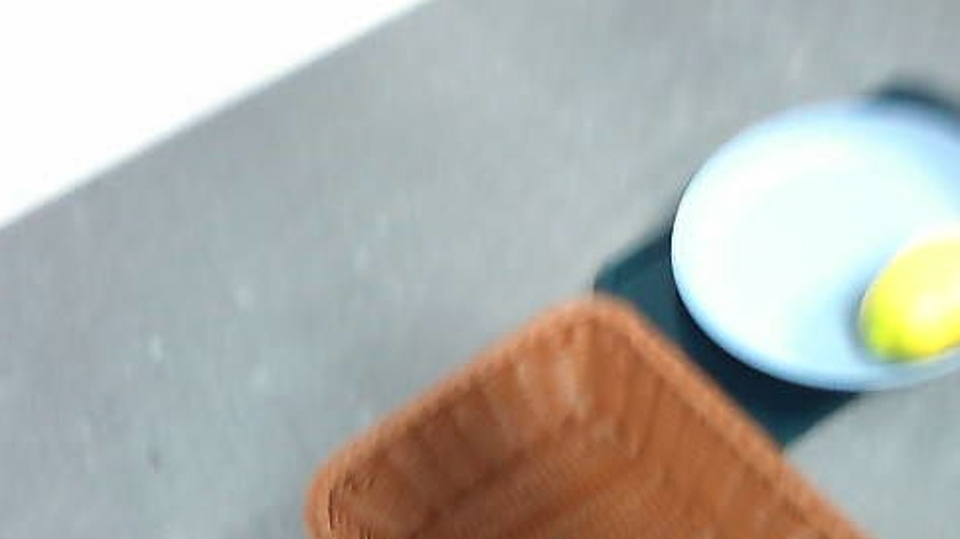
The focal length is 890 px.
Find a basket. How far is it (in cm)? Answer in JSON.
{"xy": [569, 457], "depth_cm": 49.6}
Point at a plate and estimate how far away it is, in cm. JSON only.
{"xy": [806, 218], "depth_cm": 56.7}
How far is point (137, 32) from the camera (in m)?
0.644
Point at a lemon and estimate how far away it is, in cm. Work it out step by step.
Pixel: (929, 295)
Edges: (901, 250), (959, 344)
Apparent size = √((959 − 901)² + (344 − 250)²) = 110 px
Actual size ≈ 5.7 cm
Distance from the camera = focal length × actual size ÷ apparent size = 890 × 5.7 ÷ 110 = 46.1 cm
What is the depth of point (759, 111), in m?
0.631
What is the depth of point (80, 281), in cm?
64.4
